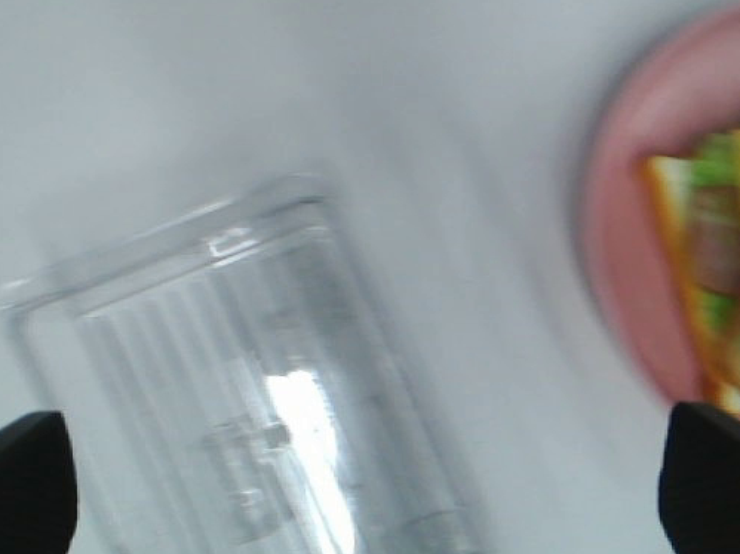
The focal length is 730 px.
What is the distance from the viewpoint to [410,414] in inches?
12.73

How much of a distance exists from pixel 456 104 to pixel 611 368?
5.34 inches

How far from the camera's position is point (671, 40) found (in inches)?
12.56

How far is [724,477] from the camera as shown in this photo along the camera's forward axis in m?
0.104

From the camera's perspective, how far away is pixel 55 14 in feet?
1.020

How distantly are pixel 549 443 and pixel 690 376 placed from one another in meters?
0.067

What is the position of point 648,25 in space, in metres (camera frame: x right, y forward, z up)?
(0.123, 0.324, 0.111)

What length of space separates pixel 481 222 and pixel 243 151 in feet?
0.357

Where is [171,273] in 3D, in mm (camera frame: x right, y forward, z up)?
(-86, 317, 2)

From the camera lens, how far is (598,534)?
0.327m

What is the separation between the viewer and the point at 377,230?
32.1 cm

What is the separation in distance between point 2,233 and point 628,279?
27.0cm

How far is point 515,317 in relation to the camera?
1.066 ft

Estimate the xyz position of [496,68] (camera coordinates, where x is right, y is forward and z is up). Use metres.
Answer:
(0.056, 0.322, 0.092)

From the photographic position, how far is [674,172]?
303 mm

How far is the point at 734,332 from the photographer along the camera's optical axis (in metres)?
0.303

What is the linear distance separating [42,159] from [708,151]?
27.9 centimetres

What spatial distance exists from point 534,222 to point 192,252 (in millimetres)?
151
